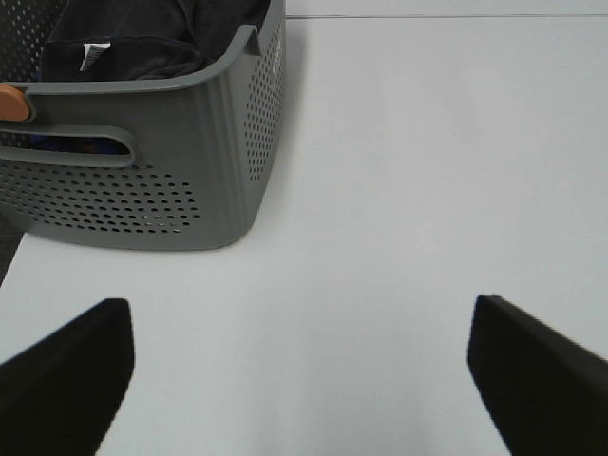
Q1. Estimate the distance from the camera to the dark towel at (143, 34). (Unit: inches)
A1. 19.0

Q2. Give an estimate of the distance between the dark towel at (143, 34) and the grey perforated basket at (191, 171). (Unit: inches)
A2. 8.9

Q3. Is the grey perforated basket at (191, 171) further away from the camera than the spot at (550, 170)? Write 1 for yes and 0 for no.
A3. 0

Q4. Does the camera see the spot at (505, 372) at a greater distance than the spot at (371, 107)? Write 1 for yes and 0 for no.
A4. 0

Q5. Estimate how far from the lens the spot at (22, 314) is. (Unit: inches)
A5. 15.4

